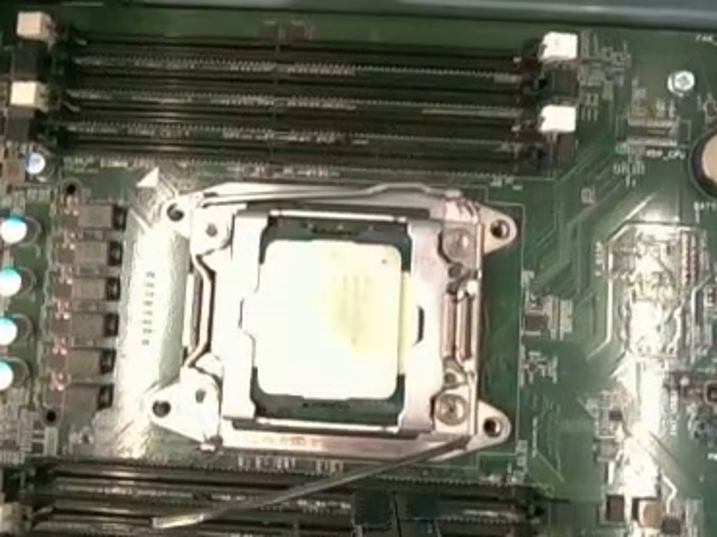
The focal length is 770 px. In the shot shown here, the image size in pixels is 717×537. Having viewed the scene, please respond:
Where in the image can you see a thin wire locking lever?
[295,491]

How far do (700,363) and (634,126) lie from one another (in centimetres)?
7.0

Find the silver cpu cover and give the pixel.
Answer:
(460, 322)

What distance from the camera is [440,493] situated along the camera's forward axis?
8.49 inches

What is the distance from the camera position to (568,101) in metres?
0.21

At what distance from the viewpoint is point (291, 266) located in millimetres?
215

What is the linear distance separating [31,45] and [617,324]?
0.599 ft

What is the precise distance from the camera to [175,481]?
0.22m

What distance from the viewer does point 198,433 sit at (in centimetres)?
21.8

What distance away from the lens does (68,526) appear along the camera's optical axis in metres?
0.21

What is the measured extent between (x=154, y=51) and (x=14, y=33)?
0.04 m

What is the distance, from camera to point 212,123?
8.73 inches

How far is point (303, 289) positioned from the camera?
0.21 metres

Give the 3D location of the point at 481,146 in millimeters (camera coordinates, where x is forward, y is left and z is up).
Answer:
(224, -36, 36)

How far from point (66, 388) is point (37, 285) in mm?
31

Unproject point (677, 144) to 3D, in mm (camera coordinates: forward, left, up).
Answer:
(224, -93, 36)
